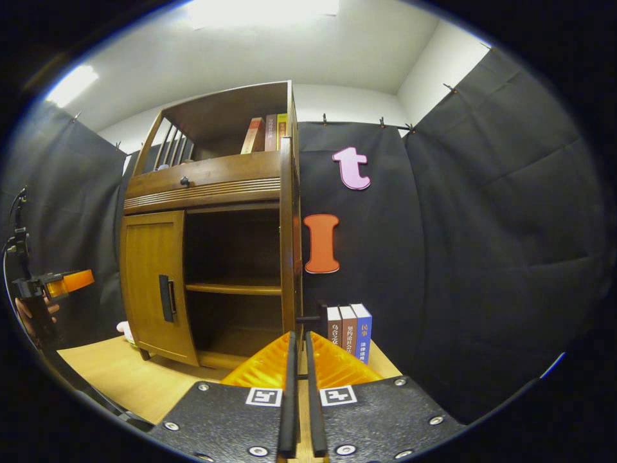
1. closer to camera: point column 390, row 122 or point column 315, row 103?
Point column 390, row 122
2. closer to camera: point column 333, row 105 or point column 216, row 276?
Point column 216, row 276
3. For this image, determine the depth of point column 375, row 170. I need it in mm. A rough figure will do. Don't use digits.
One thousand fifty-eight millimetres
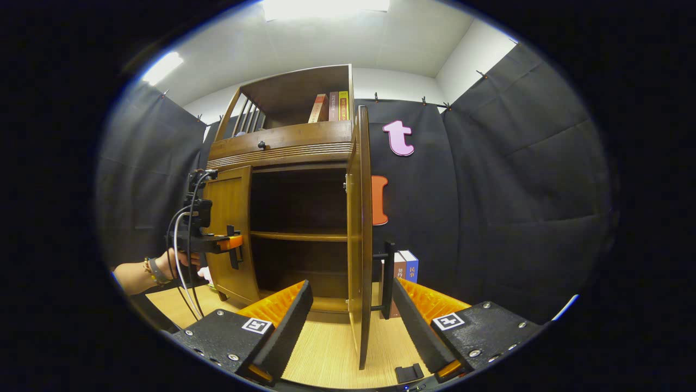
4. closer to camera: point column 363, row 70 or point column 258, row 151?
Point column 258, row 151
5. closer to camera: point column 441, row 280 or point column 377, row 112?
Point column 441, row 280
6. For this image, determine the depth of point column 443, row 218. I need it in mm. A rough figure will do. Don't use digits.
Nine hundred forty-five millimetres
